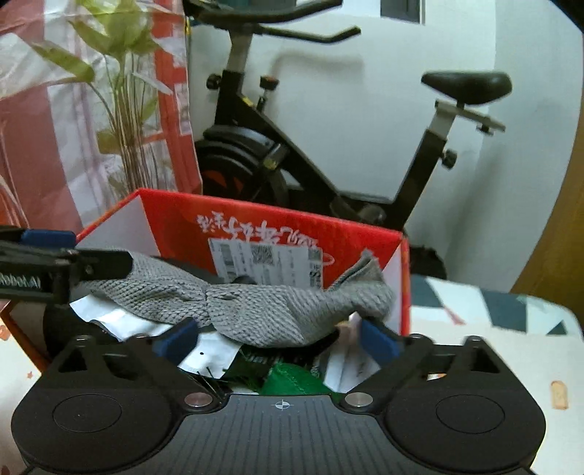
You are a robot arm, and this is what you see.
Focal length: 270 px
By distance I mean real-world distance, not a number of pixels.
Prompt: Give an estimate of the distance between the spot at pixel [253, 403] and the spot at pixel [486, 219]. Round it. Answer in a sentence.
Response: The distance separating the spot at pixel [253, 403] and the spot at pixel [486, 219] is roughly 89 centimeters.

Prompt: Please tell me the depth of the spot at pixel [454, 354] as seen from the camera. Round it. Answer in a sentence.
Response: Seen from the camera, the spot at pixel [454, 354] lies at a depth of 8 centimeters.

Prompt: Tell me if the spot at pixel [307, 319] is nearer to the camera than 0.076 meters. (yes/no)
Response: No.

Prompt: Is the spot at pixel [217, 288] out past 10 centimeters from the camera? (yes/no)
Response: Yes.

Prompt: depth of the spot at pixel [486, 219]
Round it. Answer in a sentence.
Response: The spot at pixel [486, 219] is at a depth of 66 centimeters.

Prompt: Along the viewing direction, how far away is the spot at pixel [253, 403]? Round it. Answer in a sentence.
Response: The distance from the camera to the spot at pixel [253, 403] is 6 centimeters.

